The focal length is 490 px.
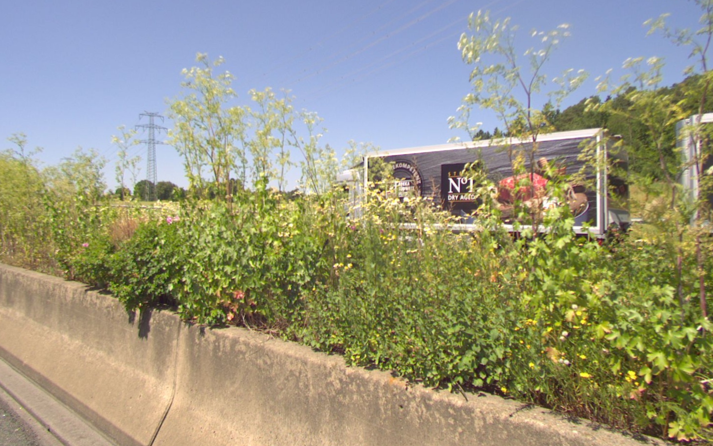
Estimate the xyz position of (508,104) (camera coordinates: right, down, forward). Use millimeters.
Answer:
(757, -574, 2427)

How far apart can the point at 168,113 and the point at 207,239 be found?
3.09 feet

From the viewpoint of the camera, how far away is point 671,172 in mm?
1726

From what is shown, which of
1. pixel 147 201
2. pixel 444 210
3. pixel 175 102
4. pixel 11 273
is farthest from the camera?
pixel 11 273

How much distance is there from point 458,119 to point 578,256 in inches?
44.9

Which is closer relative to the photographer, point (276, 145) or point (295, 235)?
point (295, 235)

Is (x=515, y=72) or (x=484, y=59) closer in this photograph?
(x=515, y=72)

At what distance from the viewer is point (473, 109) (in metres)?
2.69

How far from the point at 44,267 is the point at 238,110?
14.3ft

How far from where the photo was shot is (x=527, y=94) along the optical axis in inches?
94.0

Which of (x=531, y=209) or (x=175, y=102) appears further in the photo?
(x=175, y=102)

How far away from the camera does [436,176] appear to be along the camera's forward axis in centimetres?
285

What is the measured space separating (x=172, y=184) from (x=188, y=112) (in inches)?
24.4

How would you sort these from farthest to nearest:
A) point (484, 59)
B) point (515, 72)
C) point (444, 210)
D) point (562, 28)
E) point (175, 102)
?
point (175, 102) > point (444, 210) > point (484, 59) > point (515, 72) > point (562, 28)

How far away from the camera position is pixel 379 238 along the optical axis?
2.80 metres

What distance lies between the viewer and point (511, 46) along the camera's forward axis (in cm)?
248

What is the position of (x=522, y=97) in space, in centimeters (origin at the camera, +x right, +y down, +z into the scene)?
(82, -60, 240)

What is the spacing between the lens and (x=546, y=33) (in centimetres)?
222

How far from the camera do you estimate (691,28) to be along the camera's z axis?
1983 mm

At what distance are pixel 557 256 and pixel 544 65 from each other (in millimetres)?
1116

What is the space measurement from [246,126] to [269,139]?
26 cm

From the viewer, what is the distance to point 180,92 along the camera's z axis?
129 inches

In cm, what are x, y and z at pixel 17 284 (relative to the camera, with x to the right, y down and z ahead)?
(-373, 65, 525)
